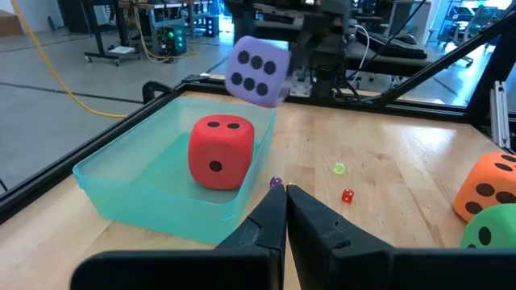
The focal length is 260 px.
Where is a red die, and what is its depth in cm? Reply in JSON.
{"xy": [221, 143], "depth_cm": 31.1}
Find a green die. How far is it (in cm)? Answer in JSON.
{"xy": [489, 230], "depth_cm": 24.4}
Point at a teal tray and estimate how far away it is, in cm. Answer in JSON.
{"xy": [146, 194], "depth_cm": 26.9}
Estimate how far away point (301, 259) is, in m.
0.081
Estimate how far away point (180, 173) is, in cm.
39.0
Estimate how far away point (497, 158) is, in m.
0.320
